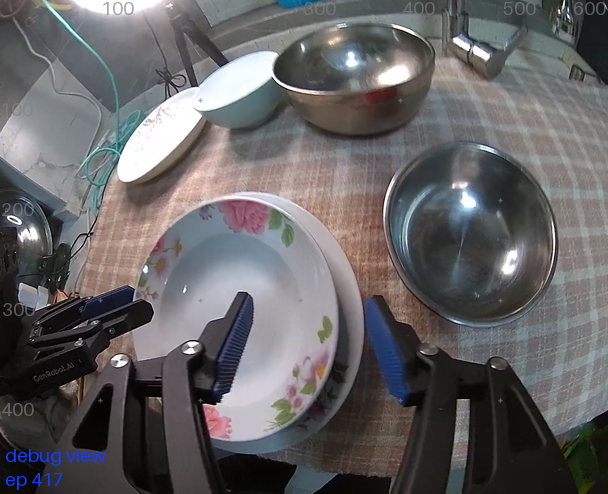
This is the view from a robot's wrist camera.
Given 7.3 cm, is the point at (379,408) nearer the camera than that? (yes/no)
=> No.
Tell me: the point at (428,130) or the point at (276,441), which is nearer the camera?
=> The point at (276,441).
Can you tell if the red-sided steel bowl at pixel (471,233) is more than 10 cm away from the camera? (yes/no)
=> Yes.
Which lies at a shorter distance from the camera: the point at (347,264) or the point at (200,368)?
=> The point at (200,368).
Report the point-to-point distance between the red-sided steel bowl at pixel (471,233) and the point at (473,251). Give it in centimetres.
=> About 1.2 cm.
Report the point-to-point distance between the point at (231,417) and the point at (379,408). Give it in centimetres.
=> About 10.2 cm.
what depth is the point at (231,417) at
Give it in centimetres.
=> About 14.3 cm.
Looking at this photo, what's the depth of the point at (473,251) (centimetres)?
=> About 14.3 cm.
